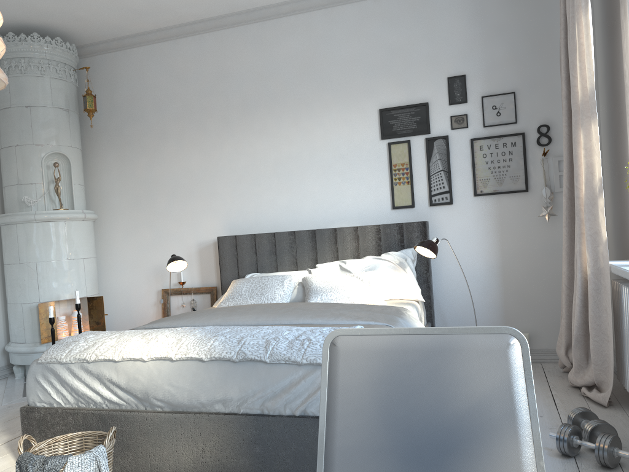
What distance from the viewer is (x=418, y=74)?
13.2 ft

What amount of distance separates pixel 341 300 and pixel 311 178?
1.27 m

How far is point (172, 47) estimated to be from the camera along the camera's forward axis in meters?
4.65

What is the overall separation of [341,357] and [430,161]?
3.08 m

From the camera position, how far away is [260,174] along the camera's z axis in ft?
14.6

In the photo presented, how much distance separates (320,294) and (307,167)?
1290mm

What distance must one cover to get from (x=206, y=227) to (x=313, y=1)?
1.99 m

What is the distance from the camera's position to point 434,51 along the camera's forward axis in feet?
13.1

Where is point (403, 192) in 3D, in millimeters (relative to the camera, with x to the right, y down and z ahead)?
(666, -405, 4086)

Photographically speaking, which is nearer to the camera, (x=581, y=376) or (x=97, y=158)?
(x=581, y=376)

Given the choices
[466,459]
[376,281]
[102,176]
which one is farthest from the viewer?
[102,176]

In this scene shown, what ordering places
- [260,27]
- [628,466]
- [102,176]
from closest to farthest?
[628,466], [260,27], [102,176]

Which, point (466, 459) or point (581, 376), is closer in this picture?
point (466, 459)

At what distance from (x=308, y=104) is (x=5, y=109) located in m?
2.41

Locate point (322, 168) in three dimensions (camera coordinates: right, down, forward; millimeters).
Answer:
(60, -613, 4284)

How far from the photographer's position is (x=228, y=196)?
4543mm

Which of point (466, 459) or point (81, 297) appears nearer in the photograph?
point (466, 459)

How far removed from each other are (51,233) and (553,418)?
376 cm

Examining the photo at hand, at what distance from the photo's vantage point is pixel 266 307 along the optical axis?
3081 mm

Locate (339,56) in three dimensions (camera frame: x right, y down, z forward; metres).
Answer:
(0.20, -1.46, 4.20)

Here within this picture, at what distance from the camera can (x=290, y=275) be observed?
371 centimetres

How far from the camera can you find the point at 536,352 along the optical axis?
151 inches

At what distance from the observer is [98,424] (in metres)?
2.35
